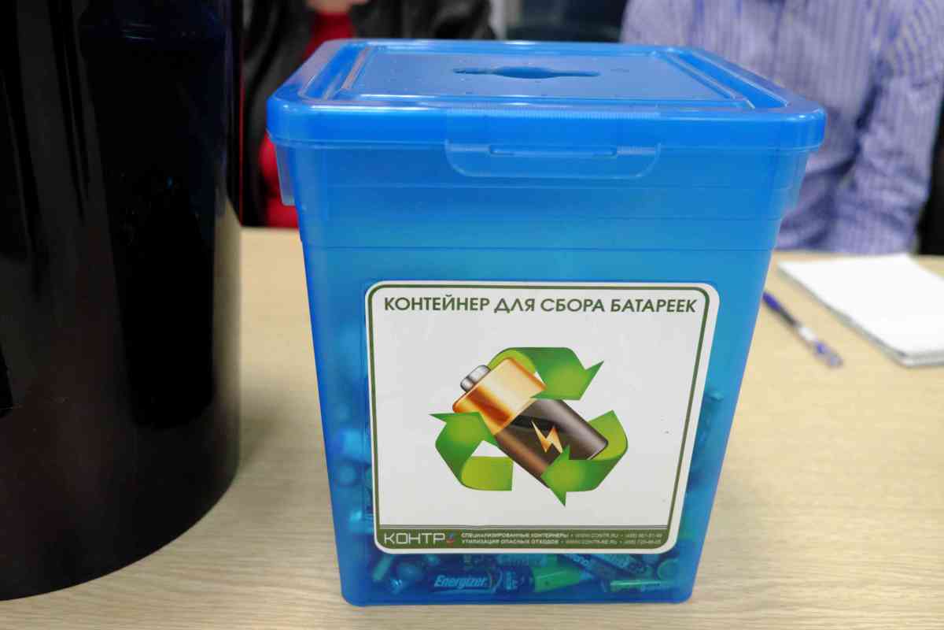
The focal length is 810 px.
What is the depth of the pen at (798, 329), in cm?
71.8
